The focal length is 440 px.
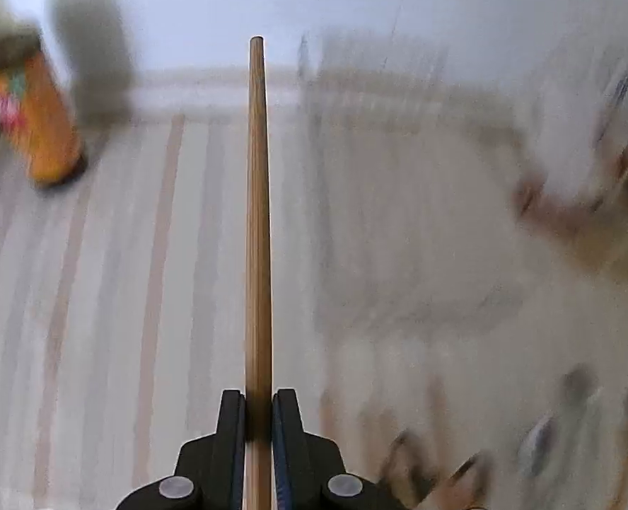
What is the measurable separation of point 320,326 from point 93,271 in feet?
0.657

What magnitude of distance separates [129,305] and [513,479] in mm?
362

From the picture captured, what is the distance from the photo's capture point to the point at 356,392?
32.7 centimetres

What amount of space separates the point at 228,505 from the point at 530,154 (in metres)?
0.445

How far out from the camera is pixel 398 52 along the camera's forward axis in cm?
40.1

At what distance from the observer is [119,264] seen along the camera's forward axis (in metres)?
0.347

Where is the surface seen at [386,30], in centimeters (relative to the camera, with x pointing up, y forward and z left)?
(21.7, 37.8, -7.6)

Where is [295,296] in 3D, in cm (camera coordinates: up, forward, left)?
(-3.4, 35.4, 1.5)

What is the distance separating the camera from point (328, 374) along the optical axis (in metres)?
0.330

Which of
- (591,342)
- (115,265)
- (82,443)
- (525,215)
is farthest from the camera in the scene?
(525,215)

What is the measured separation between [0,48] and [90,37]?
0.117m

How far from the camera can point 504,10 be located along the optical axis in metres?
0.352

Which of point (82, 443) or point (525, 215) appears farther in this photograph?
point (525, 215)

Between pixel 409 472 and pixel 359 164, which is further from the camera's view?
pixel 359 164

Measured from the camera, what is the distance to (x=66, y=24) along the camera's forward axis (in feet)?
1.051

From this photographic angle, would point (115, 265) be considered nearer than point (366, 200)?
Yes

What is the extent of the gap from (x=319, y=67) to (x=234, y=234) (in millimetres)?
191

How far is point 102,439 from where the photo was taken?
0.912 ft

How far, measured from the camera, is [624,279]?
0.437m

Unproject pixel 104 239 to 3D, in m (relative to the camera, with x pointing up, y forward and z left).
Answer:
(0.016, 0.356, 0.186)

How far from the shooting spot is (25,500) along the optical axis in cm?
24.1

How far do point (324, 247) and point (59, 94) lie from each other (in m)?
0.269

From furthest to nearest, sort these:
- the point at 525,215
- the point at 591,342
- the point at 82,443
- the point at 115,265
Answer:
the point at 525,215 > the point at 591,342 > the point at 115,265 > the point at 82,443
